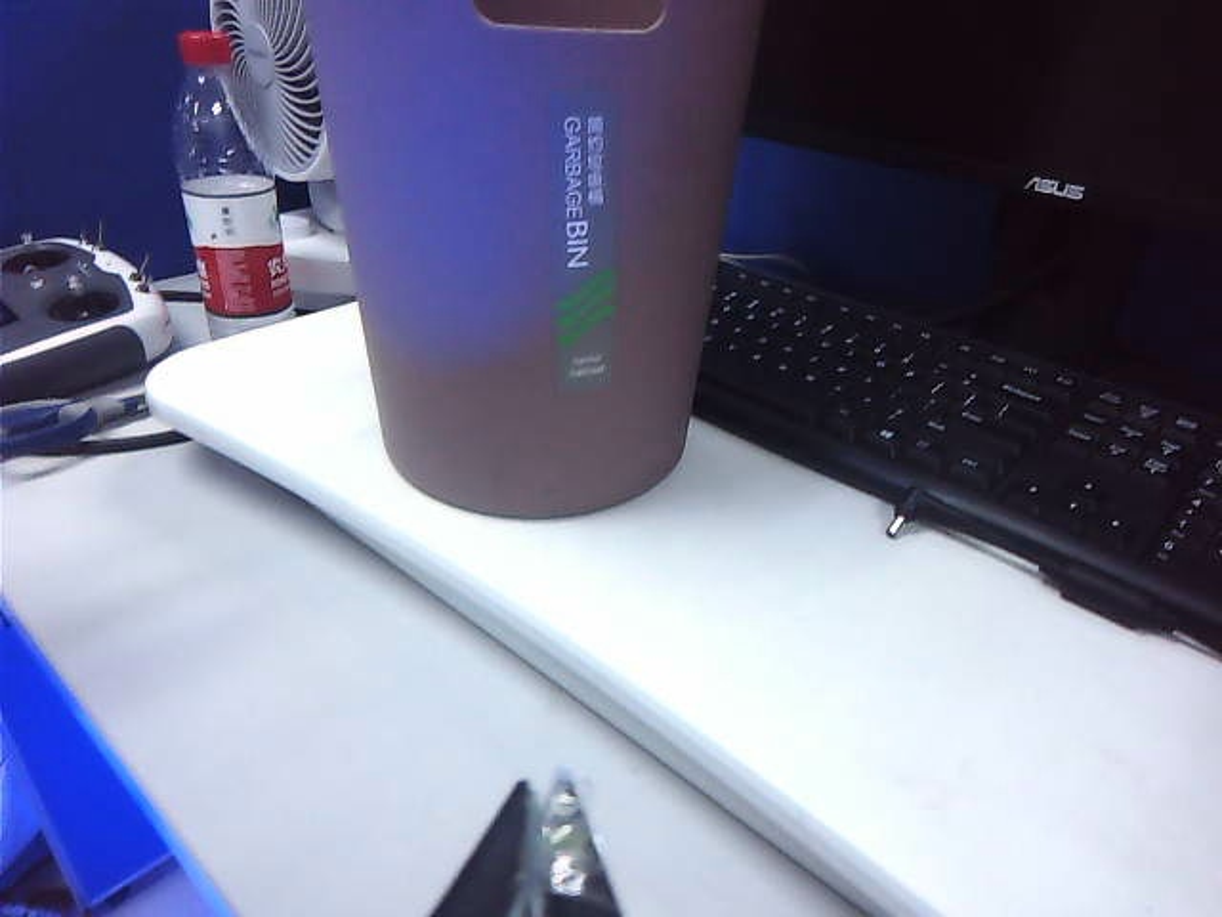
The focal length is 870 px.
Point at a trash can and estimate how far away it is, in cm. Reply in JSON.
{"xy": [537, 151], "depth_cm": 31.6}
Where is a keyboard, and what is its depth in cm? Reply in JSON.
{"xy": [1089, 476], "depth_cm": 42.8}
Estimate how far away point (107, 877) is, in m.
0.325
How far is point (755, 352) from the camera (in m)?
0.530
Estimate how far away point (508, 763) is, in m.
0.349
